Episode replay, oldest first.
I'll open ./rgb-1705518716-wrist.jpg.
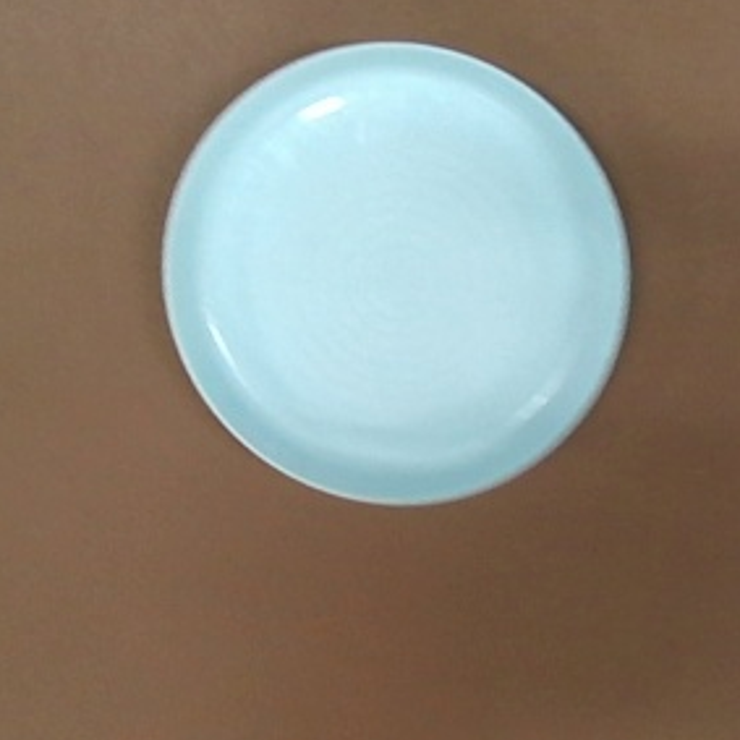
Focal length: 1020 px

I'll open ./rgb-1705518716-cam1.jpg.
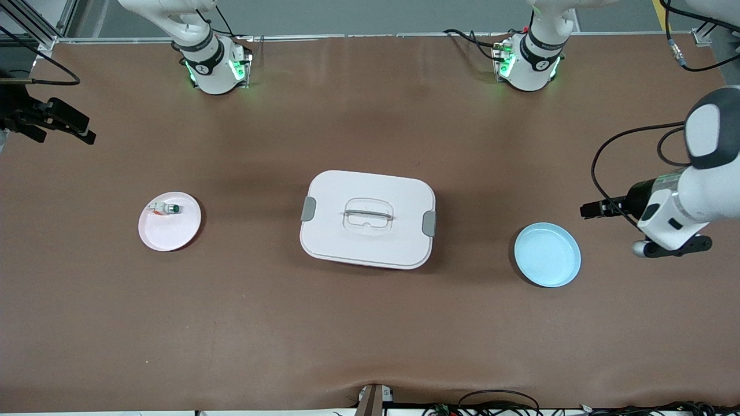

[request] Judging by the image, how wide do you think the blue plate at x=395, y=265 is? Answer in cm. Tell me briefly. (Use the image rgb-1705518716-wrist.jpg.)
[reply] About 18.8 centimetres across.
